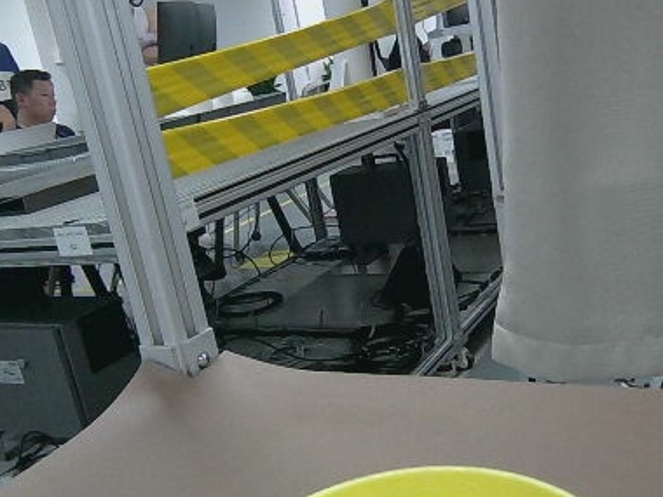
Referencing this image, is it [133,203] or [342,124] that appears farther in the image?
[342,124]

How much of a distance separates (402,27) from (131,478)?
6.462 feet

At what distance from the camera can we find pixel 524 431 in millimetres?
355

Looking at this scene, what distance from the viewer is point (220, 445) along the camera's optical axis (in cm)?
39.5

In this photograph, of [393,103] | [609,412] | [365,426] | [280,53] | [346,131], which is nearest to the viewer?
[609,412]

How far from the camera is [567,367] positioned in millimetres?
978

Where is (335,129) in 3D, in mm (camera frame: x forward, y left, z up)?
(2006, -11, 292)

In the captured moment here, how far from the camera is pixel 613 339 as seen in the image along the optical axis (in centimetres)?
96.6

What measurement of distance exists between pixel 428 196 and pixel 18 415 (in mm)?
1257

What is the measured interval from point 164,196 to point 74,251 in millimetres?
1007

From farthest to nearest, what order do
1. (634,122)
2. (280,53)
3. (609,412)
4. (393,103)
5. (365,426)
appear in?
1. (393,103)
2. (280,53)
3. (634,122)
4. (365,426)
5. (609,412)

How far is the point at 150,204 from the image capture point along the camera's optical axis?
0.453 meters

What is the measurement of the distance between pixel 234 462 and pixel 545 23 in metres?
0.683

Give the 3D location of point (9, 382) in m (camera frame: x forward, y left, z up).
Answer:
(2.060, 0.812, -0.340)

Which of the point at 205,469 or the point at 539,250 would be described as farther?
the point at 539,250

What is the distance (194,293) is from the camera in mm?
480

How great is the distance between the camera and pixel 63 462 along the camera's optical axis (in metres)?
0.409

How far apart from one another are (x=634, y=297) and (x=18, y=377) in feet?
5.231

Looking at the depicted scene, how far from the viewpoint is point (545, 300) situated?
968mm

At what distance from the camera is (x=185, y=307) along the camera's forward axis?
18.74 inches

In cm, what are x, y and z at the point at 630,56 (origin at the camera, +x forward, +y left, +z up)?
(89.1, -33.0, 21.2)

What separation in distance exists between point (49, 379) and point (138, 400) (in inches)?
64.58

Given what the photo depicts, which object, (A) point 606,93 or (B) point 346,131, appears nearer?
(A) point 606,93
